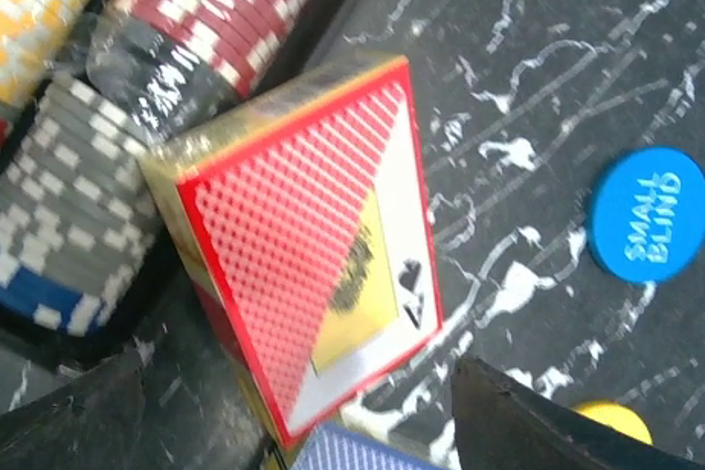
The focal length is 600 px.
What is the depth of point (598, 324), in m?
0.23
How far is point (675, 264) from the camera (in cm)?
22.5
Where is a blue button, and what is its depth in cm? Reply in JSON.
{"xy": [650, 208], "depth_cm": 21.9}
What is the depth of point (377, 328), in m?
0.18
